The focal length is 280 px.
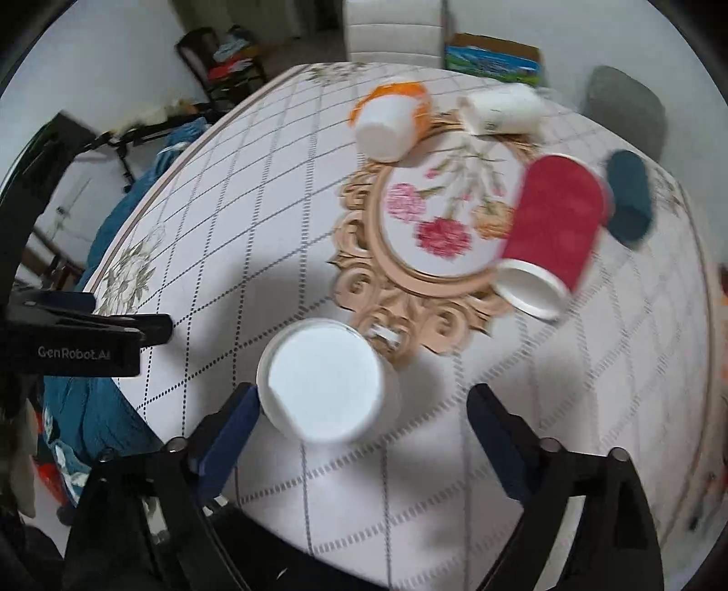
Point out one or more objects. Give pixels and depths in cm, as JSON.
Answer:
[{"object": "orange cup", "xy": [391, 123], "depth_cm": 21.5}, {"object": "white printed cup", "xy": [326, 380], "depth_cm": 11.0}, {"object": "bench", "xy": [255, 218], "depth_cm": 26.7}, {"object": "red cup", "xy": [551, 237], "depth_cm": 15.0}]

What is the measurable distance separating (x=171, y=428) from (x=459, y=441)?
0.799 feet

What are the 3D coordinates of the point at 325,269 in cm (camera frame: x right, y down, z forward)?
(-3.1, -3.4, 23.3)

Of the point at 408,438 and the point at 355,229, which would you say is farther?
the point at 355,229

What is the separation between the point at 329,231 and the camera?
0.248 meters

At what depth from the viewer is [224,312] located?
231 mm

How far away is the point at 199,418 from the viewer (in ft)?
0.646

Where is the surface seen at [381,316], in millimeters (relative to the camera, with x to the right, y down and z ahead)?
(14, 5, 212)

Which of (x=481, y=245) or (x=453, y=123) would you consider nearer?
(x=481, y=245)

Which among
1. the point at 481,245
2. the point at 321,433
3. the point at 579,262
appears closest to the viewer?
the point at 321,433

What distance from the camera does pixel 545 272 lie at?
5.78 inches

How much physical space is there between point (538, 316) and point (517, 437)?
14.9 cm

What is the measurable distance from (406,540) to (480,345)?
0.155 meters

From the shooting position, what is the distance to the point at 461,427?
0.572 feet

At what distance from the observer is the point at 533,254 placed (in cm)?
15.5

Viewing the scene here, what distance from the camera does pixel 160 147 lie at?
1.569 meters

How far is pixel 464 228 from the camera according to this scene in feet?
0.759

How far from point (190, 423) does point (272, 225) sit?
203 millimetres
